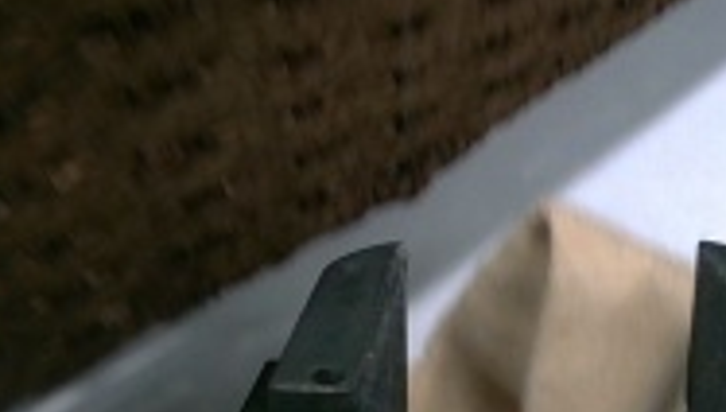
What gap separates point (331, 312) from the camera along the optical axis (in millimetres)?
87

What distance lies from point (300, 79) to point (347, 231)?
4.7cm

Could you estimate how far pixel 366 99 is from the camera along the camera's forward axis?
6.63 inches

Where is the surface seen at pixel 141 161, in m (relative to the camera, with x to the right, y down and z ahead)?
(-0.034, -0.007, 0.139)

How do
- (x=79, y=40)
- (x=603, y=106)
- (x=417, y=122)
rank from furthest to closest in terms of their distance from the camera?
1. (x=603, y=106)
2. (x=417, y=122)
3. (x=79, y=40)

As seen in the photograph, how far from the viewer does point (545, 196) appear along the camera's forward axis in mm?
201

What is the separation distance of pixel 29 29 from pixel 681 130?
0.533 ft

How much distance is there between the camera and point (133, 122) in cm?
13.4

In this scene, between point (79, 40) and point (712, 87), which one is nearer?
point (79, 40)

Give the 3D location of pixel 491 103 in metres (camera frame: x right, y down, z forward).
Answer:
(0.031, -0.025, 0.202)

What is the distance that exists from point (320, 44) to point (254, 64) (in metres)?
0.014

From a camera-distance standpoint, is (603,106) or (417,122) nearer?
(417,122)

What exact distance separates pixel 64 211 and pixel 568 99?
136mm

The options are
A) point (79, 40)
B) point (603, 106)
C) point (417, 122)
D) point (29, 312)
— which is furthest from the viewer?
point (603, 106)

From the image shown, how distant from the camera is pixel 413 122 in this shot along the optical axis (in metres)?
0.184

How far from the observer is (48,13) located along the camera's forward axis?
0.377ft

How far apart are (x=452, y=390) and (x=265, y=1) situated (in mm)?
77

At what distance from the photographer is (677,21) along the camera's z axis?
24.6cm

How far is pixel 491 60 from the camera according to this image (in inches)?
7.52

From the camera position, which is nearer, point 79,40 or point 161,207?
point 79,40

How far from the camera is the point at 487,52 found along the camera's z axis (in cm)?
18.9

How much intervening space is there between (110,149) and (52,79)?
0.052ft

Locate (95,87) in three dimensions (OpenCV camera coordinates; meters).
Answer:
(-0.037, -0.016, 0.126)
